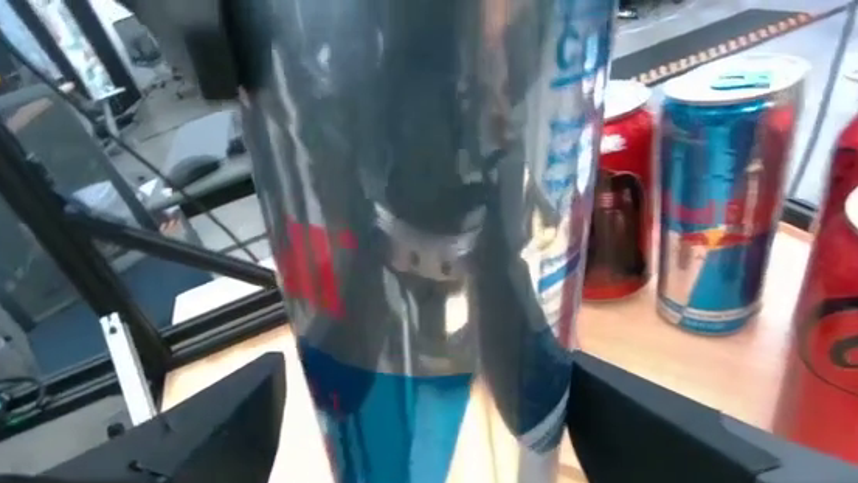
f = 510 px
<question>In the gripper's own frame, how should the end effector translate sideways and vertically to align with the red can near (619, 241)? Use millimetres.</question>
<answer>Aligning the claw with the red can near (619, 241) in the tool frame takes 126 millimetres to the right and 24 millimetres down.</answer>
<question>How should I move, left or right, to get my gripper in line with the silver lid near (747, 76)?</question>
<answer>For the silver lid near (747, 76), it's right.</answer>
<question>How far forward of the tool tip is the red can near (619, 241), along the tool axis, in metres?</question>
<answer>0.185 metres from the fingertips.</answer>
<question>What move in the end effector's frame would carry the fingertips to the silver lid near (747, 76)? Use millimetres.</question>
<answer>It's 151 millimetres to the right, 63 millimetres up and 145 millimetres forward.</answer>
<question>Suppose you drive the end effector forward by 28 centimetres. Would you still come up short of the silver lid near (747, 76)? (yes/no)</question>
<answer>No</answer>
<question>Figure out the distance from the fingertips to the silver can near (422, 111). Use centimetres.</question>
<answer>Looks like 6.9 centimetres.</answer>
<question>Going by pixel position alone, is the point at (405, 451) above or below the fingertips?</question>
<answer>In the photo, the point at (405, 451) is below the fingertips.</answer>
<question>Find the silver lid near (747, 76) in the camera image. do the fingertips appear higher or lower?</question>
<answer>In the camera image, the fingertips appear lower than the silver lid near (747, 76).</answer>
